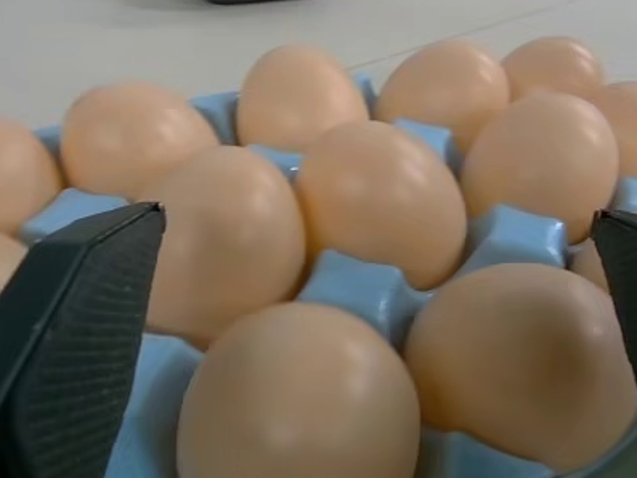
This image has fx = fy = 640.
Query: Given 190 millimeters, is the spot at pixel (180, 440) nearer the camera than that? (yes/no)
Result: Yes
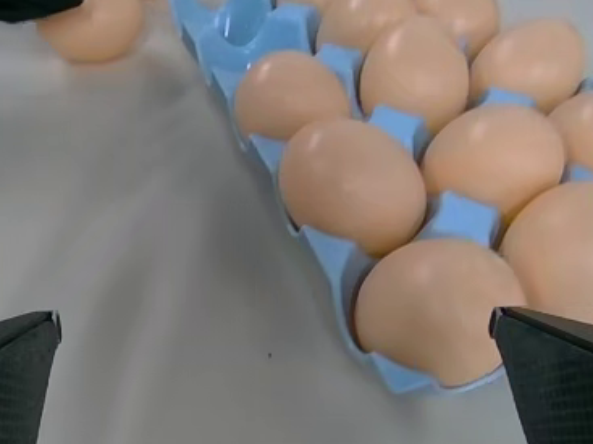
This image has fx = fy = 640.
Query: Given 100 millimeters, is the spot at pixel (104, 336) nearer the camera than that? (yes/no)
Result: No
